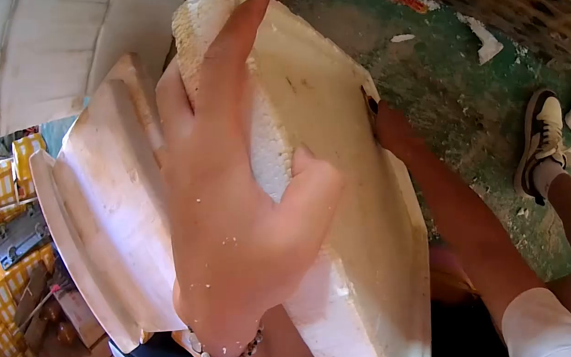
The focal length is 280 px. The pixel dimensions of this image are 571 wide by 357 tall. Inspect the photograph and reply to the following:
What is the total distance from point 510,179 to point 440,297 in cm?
36.4

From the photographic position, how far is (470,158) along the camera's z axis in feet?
1.957

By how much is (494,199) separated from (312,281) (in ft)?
2.261

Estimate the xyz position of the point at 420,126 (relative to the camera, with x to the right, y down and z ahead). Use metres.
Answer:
(0.322, -0.134, 0.628)

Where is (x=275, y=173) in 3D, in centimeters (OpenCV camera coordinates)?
(-0.5, -0.2, 14.0)

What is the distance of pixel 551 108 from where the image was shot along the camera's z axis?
1.372ft

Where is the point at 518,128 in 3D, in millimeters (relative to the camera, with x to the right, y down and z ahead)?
(562, -145, 519)

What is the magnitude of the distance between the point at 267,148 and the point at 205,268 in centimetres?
6.6

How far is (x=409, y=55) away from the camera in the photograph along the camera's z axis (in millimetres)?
596

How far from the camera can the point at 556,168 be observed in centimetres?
39.5

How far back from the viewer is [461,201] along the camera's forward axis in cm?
36.0

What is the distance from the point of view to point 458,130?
0.595m

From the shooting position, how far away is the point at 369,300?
253mm

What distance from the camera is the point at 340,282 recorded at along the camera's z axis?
142mm

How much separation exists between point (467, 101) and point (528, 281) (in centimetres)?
49.2

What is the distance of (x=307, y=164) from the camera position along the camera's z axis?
0.127 metres
